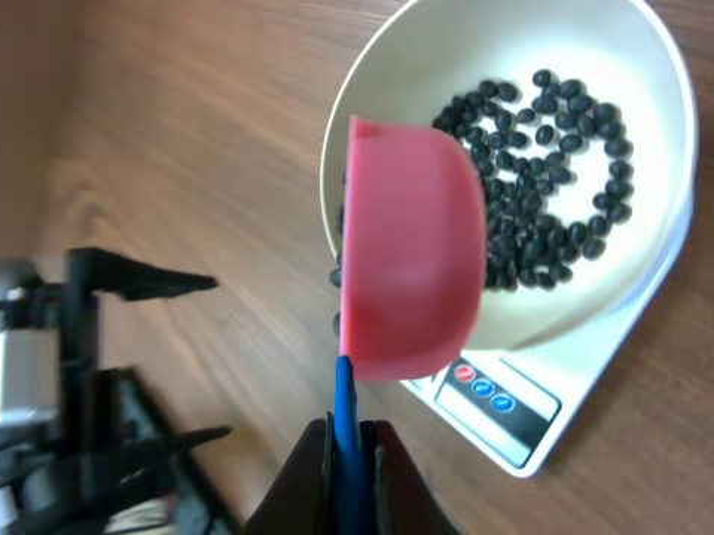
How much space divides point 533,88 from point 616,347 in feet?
0.455

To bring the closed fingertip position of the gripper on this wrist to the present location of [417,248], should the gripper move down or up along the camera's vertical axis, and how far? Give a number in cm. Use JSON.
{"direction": "up", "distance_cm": 3.9}

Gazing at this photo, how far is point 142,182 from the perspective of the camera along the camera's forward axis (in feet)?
1.957

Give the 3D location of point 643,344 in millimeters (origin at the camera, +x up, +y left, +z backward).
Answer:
(-41, -153, -256)

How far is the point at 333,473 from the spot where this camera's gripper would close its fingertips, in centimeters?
2.0

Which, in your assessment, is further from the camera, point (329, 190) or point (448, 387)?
point (448, 387)

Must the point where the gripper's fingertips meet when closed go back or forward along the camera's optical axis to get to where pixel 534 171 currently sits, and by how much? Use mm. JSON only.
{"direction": "forward", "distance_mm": 150}

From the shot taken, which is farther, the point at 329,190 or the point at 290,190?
the point at 290,190

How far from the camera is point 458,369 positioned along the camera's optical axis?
0.304 m

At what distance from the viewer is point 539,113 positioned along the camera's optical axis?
0.802 feet

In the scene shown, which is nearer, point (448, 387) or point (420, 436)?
point (448, 387)

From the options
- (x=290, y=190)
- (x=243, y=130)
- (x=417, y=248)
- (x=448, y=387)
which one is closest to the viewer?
(x=417, y=248)

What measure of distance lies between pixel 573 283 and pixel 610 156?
6.2cm

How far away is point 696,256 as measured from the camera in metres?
0.241

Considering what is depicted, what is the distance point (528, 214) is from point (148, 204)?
49.0 cm

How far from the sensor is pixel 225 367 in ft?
1.629

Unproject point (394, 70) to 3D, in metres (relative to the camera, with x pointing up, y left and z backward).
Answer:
(0.105, -0.020, -0.256)

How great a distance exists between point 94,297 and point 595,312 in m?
0.284

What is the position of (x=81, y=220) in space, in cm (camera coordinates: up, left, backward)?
(7.1, 41.6, -72.0)

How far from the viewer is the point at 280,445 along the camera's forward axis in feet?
1.461

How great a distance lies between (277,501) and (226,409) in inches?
18.39

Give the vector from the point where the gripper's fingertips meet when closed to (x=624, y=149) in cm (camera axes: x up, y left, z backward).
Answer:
(8.9, -12.3, -12.5)

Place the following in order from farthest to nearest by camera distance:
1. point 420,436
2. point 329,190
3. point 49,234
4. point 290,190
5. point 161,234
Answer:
point 49,234 → point 161,234 → point 290,190 → point 420,436 → point 329,190

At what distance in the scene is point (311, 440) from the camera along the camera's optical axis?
3.20 inches

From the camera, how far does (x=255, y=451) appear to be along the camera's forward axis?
470 mm

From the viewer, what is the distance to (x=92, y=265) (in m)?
0.283

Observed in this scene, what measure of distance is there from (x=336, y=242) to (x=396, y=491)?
201 millimetres
